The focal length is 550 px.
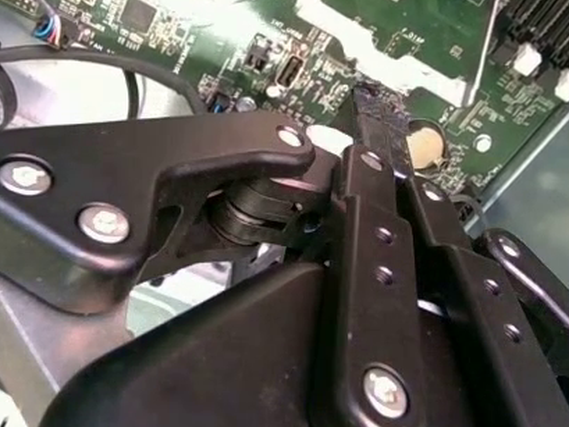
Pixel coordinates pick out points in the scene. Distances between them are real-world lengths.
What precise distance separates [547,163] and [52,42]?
0.19m

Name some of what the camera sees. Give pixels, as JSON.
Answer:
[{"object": "opened cover", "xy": [390, 59]}]

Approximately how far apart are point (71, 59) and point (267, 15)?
7.5 cm

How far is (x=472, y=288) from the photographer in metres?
0.09

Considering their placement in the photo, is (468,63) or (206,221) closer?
(206,221)

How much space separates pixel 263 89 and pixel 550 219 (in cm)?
12.1

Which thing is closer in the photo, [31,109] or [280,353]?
[280,353]

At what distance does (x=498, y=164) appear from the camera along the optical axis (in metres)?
0.23

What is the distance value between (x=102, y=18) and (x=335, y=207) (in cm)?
14.5

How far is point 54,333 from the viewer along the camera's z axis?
2.73 inches

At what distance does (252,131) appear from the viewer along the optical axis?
110 millimetres

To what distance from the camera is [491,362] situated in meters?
0.08

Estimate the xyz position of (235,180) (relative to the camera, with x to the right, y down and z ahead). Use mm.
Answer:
(-9, -7, 108)

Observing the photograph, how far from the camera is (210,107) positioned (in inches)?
8.79

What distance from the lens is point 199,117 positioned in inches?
4.16

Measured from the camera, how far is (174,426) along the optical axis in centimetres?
5.7

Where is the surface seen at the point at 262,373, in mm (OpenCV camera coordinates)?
(-3, 19, 68)
